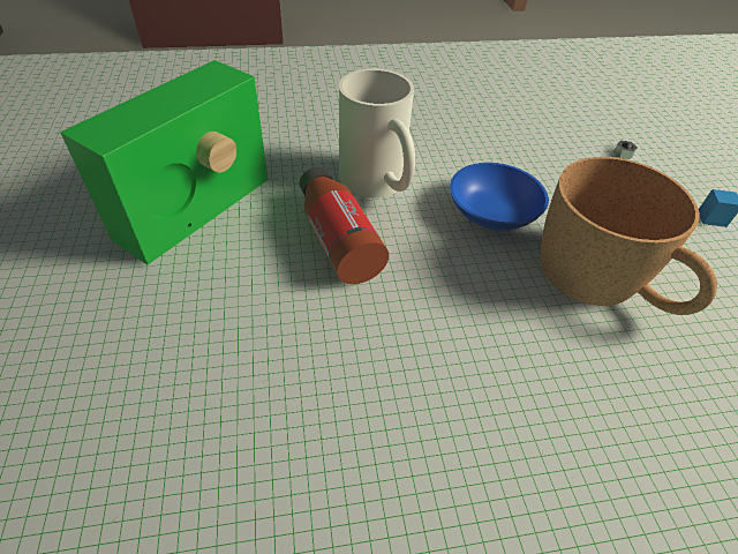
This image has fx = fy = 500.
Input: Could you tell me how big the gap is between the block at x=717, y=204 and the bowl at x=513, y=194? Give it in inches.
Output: 6.2 inches
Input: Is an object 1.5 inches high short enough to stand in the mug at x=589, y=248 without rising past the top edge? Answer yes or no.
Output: Yes
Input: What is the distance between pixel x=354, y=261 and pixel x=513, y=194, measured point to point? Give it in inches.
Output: 7.6 inches
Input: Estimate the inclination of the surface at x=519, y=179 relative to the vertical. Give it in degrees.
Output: 29°
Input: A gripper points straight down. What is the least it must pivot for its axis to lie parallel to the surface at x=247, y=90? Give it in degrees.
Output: 0°
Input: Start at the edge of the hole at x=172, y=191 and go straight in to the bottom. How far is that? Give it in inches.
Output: 0.2 inches
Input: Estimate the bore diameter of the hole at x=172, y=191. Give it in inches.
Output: 1.9 inches
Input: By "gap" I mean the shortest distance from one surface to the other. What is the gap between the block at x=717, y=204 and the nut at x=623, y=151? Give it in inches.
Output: 3.6 inches
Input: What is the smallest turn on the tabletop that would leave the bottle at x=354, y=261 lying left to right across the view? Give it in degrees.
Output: 66°
